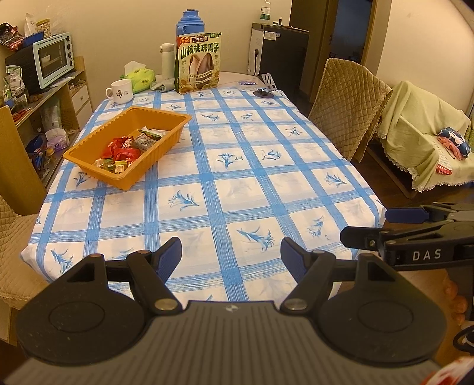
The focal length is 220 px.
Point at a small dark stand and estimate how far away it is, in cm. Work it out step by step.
Pixel: (264, 92)
Edges: (253, 91), (274, 95)
Span in the image = sqrt((274 - 253)^2 + (95 - 91)^2) = 21 px
Real span ≈ 8.7 cm
Distance from the camera = focal length * real span / span in the image = 220 * 8.7 / 21 = 91.1 cm
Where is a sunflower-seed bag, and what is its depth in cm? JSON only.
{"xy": [199, 63], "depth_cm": 76.0}
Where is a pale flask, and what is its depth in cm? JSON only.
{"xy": [167, 60], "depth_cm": 88.7}
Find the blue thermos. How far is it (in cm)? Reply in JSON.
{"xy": [189, 23], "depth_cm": 71.2}
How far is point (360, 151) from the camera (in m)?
0.986
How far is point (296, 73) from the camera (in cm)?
122.4
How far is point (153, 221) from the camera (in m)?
0.371
